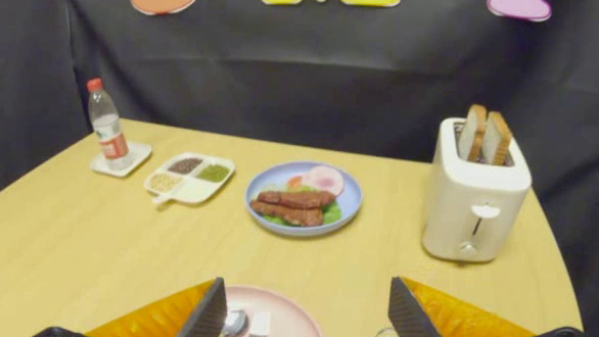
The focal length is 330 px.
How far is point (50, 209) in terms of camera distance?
1.724 feet

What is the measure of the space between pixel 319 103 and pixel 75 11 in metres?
0.93

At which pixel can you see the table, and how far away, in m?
(65,244), 0.445 m

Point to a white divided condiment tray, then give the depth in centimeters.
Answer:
(189, 177), 63.6 centimeters

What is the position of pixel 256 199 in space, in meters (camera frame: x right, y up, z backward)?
(-0.075, -0.062, -0.566)

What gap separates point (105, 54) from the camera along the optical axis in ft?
2.94

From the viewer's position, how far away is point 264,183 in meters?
0.62

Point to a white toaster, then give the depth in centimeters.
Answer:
(474,191), 37.1 centimeters

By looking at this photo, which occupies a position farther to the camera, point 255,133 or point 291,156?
point 255,133

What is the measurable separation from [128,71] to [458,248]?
3.400ft

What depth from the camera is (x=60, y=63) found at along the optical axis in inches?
33.57

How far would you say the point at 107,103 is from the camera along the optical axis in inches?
23.24

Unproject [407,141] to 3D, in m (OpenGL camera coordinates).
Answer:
(0.276, 0.077, -0.812)

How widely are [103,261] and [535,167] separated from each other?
1010 millimetres

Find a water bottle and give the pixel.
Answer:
(106,124)

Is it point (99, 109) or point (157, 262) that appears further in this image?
point (99, 109)

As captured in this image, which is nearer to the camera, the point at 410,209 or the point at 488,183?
the point at 488,183

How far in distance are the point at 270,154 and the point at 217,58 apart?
0.34m

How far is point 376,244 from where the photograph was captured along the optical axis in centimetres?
49.6

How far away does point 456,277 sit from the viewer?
0.41 meters

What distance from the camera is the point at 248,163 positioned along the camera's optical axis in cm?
72.4

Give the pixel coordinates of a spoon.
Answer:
(233, 325)
